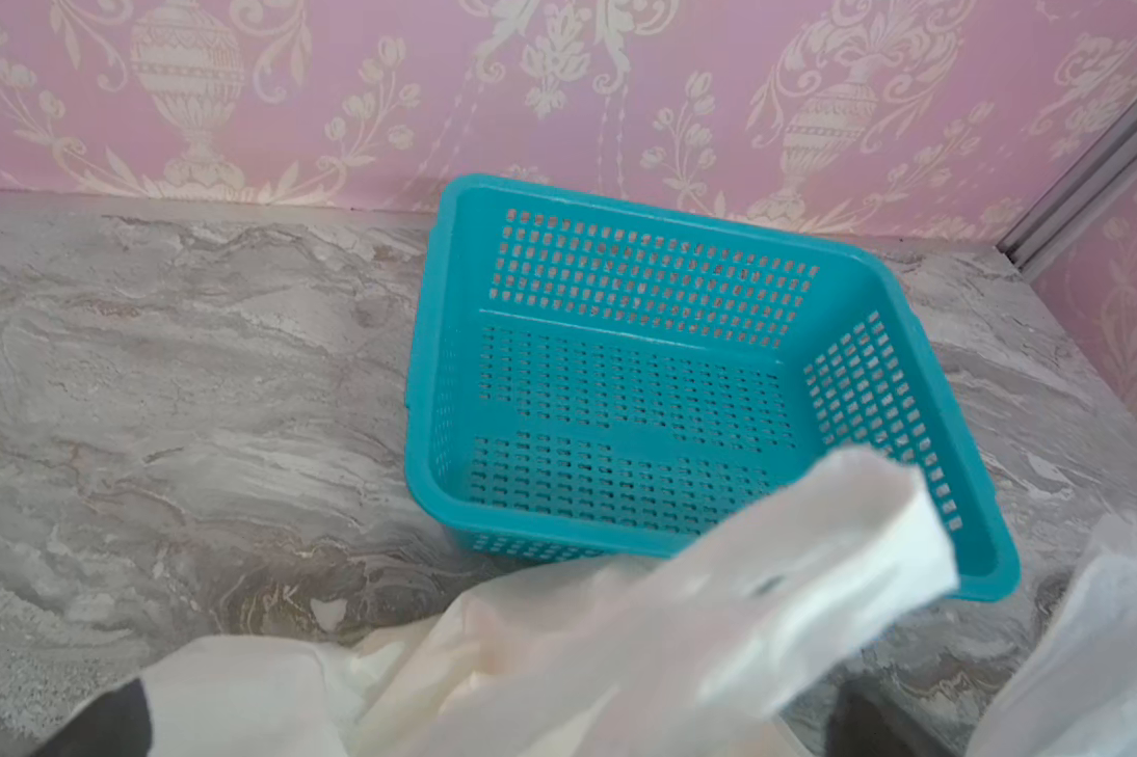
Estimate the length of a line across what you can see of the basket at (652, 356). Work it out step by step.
Actual span ≈ 36.6 cm
Edge pixels: (413, 352), (975, 445)
Apparent span = sqrt((975 - 413)^2 + (445 - 352)^2) = 570 px
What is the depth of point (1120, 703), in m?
0.184
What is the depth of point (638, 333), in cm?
60.2
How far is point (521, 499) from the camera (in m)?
0.487
